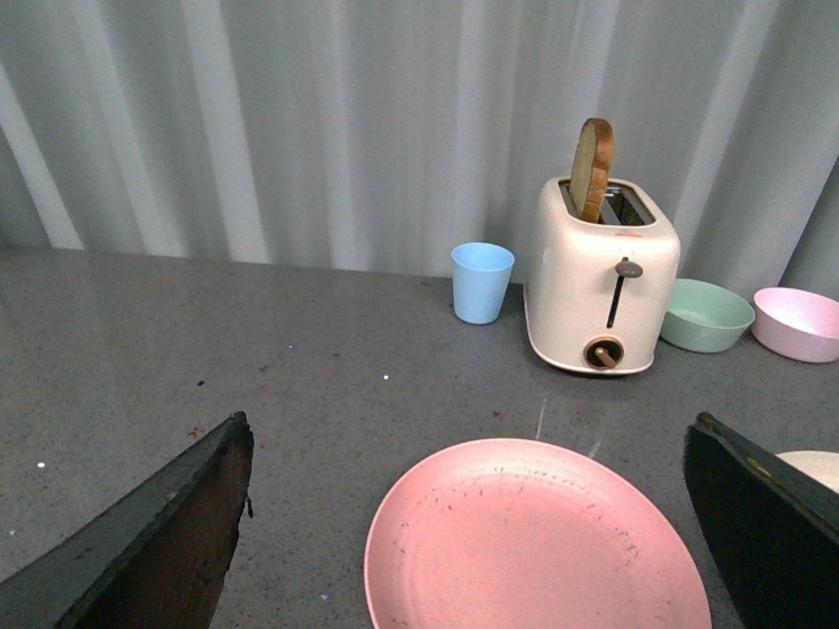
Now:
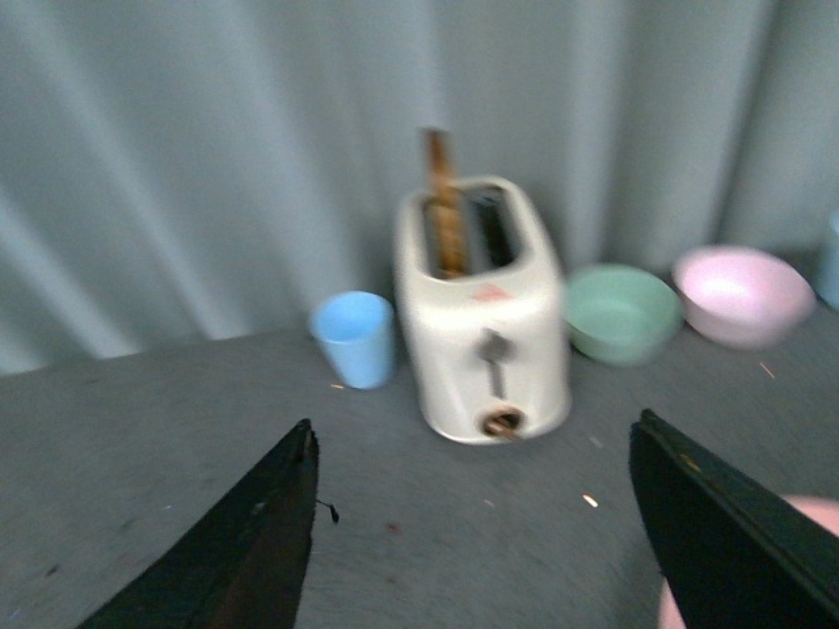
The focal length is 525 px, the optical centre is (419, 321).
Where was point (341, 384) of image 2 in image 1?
[454, 316]
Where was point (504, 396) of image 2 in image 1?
[613, 329]
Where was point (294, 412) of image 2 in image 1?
[412, 327]
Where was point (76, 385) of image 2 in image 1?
[218, 274]
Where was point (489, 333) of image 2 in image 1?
[623, 261]
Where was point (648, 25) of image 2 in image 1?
[771, 86]
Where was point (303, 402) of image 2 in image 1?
[420, 323]
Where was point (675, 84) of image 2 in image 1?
[783, 136]
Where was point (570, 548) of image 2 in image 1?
[652, 455]
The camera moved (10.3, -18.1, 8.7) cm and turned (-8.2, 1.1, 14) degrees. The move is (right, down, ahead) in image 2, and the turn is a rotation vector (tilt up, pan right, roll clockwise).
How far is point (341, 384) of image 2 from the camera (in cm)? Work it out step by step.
Same point in image 1: (454, 316)
Lens distortion: small
Without the rotation = (454, 316) rotated by (8.2, -1.1, -14) degrees = (433, 234)
Shift in y = 234 - 384 = -150 px
Pixels from centre = 234 - 321 = -87 px
Depth = (focal length * move down - pixels from centre * move ahead) / shift = (525 * (-18.1) - (-87) * 8.7) / (-150) = (-9502.5 - (-756.9)) / (-150) = -8745.6 / (-150) = 58.3 cm
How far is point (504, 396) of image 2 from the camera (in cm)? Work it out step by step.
Same point in image 1: (613, 329)
Lens distortion: small
Without the rotation = (613, 329) rotated by (8.2, -1.1, -14) degrees = (591, 208)
Shift in y = 208 - 396 = -188 px
Pixels from centre = 208 - 321 = -113 px
Depth = (focal length * move down - pixels from centre * move ahead) / shift = (525 * (-18.1) - (-113) * 8.7) / (-188) = (-9502.5 - (-983.1)) / (-188) = -8519.4 / (-188) = 45.3 cm
